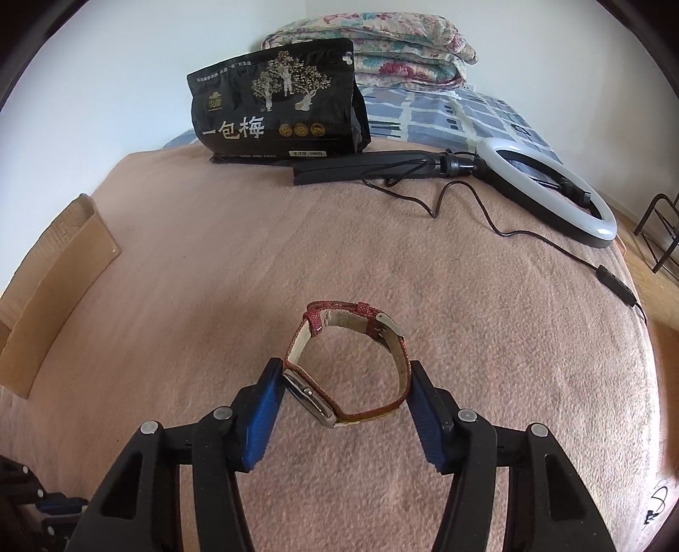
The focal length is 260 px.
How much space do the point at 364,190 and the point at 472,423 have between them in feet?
0.763

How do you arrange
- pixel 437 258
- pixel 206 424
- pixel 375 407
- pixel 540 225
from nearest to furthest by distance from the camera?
pixel 206 424 → pixel 375 407 → pixel 437 258 → pixel 540 225

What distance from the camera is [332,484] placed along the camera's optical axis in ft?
0.353

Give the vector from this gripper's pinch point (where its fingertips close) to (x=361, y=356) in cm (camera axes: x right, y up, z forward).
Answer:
(1.0, 0.0, 2.1)

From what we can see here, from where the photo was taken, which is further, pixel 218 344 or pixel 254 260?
pixel 254 260

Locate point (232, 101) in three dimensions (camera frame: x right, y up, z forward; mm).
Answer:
(-136, 239, 237)

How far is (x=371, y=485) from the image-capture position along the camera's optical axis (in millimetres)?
107

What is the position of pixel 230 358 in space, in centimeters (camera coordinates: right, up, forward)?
(-7.0, -4.1, 15.1)

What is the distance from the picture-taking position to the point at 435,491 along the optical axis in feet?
0.332

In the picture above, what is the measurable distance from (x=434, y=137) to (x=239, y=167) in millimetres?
325

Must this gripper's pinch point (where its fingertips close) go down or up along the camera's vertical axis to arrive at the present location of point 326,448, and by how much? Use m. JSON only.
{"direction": "down", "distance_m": 0.044}

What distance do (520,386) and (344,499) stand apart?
124 mm

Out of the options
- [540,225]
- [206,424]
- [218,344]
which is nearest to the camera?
[206,424]

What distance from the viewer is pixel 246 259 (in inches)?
7.87

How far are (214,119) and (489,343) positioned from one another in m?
0.391

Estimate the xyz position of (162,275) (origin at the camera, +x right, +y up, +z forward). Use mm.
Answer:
(-162, 17, 196)

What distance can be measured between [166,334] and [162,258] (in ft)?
0.297

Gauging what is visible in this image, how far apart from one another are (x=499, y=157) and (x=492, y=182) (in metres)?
0.039

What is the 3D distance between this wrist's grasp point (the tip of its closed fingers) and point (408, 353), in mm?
43

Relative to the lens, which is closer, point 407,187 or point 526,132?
point 407,187

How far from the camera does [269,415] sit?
3.49 inches

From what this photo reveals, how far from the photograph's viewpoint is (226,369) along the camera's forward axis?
14.7 cm

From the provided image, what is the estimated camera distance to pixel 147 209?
26.8cm

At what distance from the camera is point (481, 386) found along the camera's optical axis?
0.439ft

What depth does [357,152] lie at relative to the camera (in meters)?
0.262

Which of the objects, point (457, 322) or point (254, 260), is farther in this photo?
point (254, 260)

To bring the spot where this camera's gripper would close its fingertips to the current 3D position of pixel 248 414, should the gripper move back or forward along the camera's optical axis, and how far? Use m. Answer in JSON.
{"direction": "back", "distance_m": 0.052}
